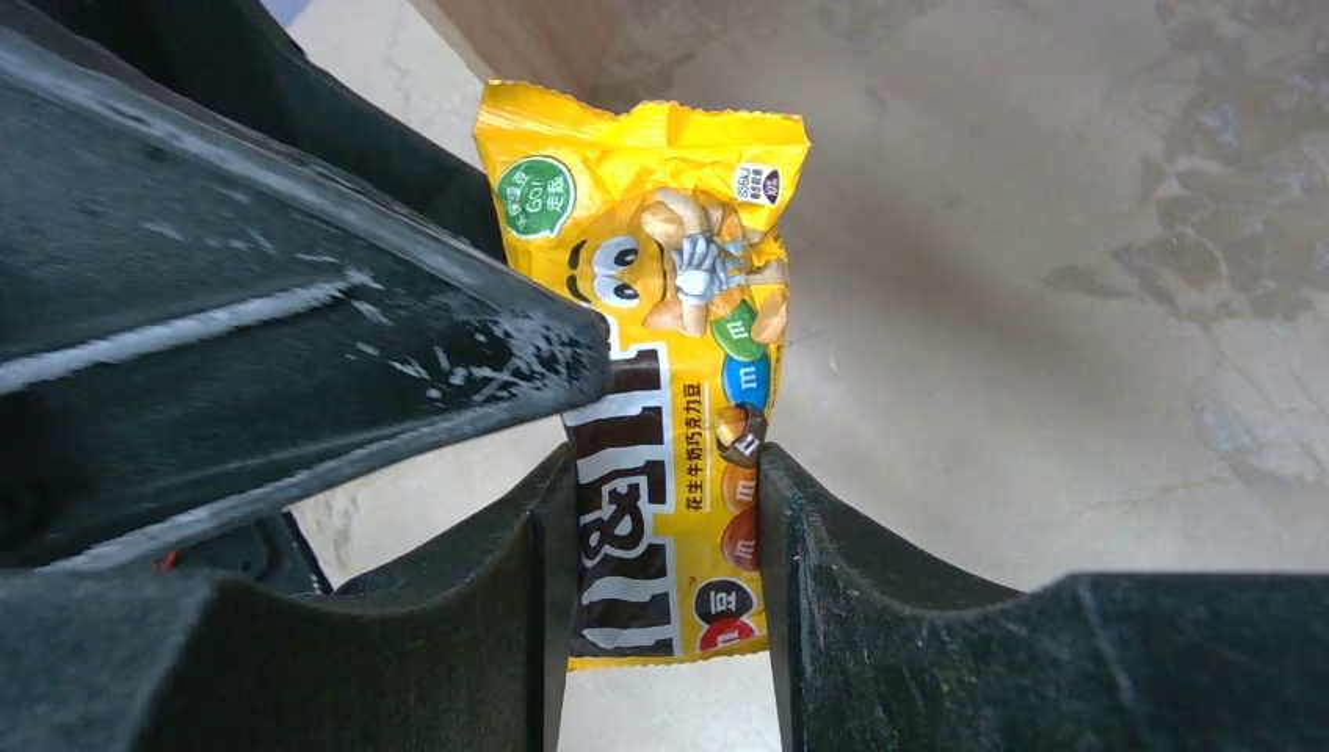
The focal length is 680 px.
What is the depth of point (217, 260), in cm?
7.9
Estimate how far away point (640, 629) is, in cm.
13.8
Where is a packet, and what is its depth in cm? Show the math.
Pixel: (643, 195)
Endpoints: (596, 667), (644, 103)
Span in pixels = sqrt((644 - 596)^2 + (667 - 103)^2) = 566 px
Physical span: about 11.3 cm
Depth = focal length * physical span / span in pixels = 680 * 11.3 / 566 = 13.6 cm
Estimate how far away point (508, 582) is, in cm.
8.3
